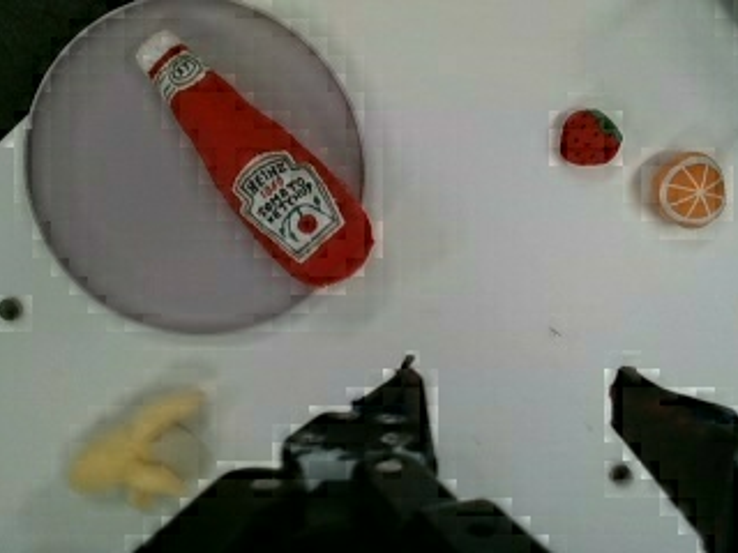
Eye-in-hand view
Camera distance of the orange slice @ (683,192) (cm)? -> roughly 52.6 cm
What distance is the banana @ (132,450) from the camera at (cm)? -> roughly 52.3 cm
i need the depth for the strawberry @ (589,137)
Use cm. -> roughly 53.4 cm
What's the distance to the plate @ (102,252) from the camera position (cm)? -> roughly 51.4 cm
